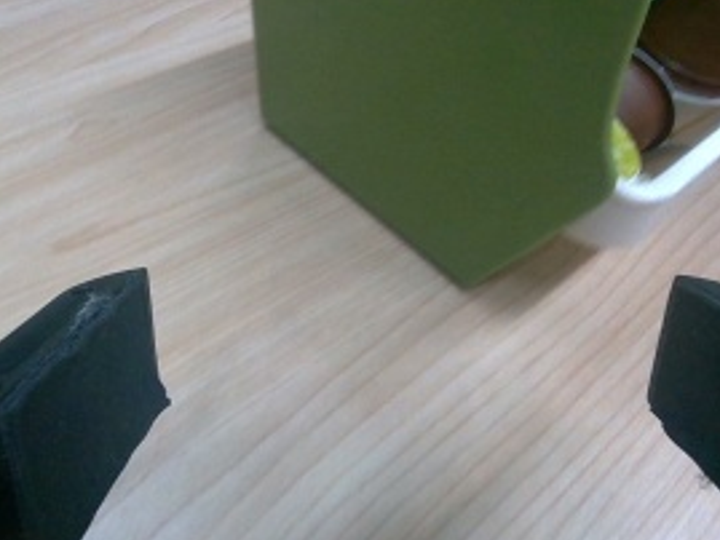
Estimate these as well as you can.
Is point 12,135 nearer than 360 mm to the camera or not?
yes
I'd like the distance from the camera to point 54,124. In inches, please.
about 9.6 in
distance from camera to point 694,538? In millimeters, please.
about 150 mm
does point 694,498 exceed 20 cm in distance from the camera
no
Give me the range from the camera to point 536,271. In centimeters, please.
about 20.8 cm
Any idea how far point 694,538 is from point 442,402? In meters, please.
about 0.073 m
